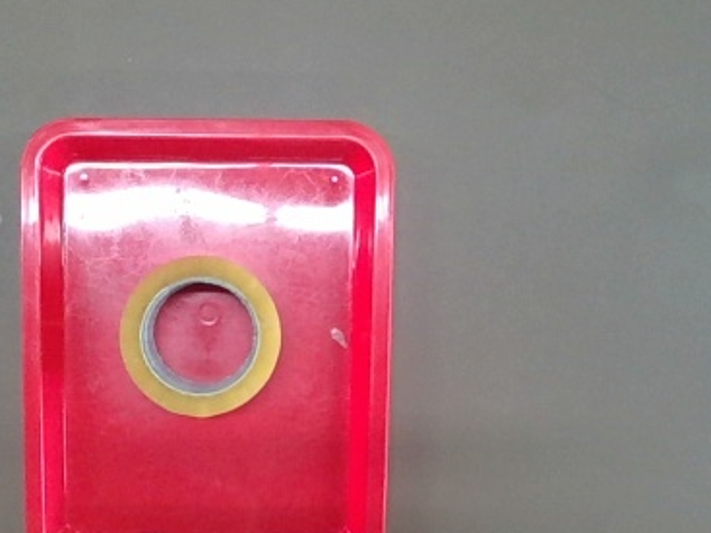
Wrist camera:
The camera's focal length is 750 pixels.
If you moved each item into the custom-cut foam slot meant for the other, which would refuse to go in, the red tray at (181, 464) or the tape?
The red tray.
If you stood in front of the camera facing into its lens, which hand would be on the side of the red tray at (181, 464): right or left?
Right.
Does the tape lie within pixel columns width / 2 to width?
No.
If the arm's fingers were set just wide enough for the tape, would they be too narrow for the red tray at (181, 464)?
Yes.
